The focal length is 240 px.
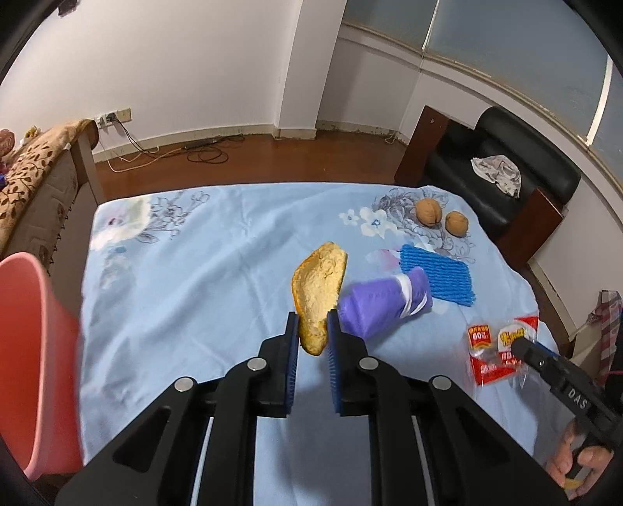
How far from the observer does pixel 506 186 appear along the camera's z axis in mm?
923

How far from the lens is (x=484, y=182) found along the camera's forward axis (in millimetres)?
893

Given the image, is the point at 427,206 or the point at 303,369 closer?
the point at 303,369

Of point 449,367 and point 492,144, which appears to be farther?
point 492,144

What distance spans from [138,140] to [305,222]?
1582mm

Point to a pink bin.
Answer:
[35, 362]

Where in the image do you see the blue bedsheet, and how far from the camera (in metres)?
[194, 272], 0.179 metres

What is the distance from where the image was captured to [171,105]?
41.97 inches

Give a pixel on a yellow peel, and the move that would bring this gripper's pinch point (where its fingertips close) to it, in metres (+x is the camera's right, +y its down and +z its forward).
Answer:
(319, 292), offset (0.005, -0.013, 0.011)

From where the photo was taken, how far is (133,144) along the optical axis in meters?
1.085

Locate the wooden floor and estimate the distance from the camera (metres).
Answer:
[233,159], 1.227 metres

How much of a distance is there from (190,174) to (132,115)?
66.0 centimetres

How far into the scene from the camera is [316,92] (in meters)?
1.308

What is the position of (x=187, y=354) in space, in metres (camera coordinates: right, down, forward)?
(-0.086, 0.067, 0.139)

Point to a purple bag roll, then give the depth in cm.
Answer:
[384,304], 14.6 cm

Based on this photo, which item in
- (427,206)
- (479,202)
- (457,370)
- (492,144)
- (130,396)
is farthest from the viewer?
(492,144)

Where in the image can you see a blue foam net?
(435, 278)

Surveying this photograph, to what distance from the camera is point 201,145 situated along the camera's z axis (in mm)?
1283

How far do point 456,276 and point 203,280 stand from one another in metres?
0.247

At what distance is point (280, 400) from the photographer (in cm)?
6.5

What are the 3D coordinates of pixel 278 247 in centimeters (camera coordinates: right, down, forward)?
(-3.0, -0.8, 21.5)

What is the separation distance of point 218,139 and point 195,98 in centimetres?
33.8

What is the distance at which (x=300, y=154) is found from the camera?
1.414 m
